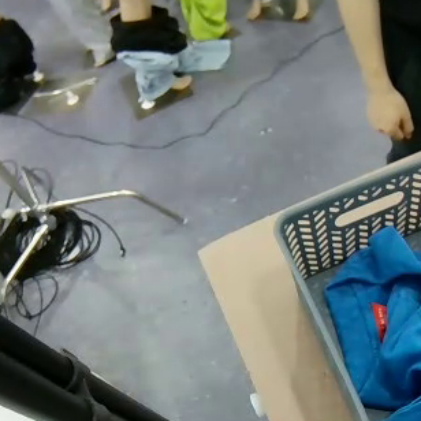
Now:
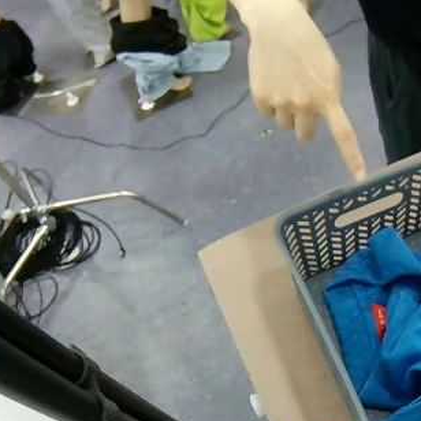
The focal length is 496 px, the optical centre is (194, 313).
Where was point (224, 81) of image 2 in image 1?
[225, 80]
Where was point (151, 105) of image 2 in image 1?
[151, 104]
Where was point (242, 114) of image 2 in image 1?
[242, 112]
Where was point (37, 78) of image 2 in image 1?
[37, 77]
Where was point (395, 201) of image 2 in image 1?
[396, 200]
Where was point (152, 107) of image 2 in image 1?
[152, 106]
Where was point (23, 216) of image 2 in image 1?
[24, 215]
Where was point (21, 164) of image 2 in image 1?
[21, 163]
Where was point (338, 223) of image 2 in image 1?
[338, 222]
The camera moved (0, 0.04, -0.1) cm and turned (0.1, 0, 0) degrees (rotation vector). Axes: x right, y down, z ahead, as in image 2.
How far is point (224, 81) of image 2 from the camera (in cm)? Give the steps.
In image 1: (225, 80)
Lens distortion: too large to triangulate
Depth: about 203.9 cm
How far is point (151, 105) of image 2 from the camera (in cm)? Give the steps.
In image 1: (151, 104)
Lens distortion: too large to triangulate
Depth: about 207.5 cm
